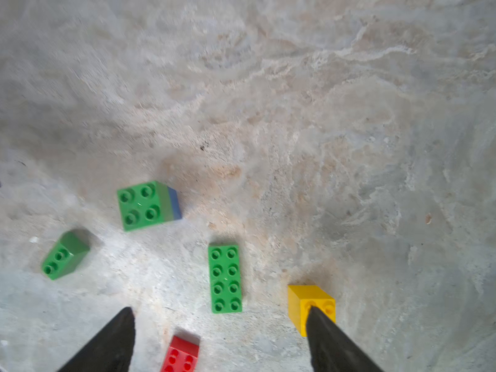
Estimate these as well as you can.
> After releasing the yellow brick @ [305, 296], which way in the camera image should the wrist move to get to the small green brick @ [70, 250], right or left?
left
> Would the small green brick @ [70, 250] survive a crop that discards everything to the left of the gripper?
no
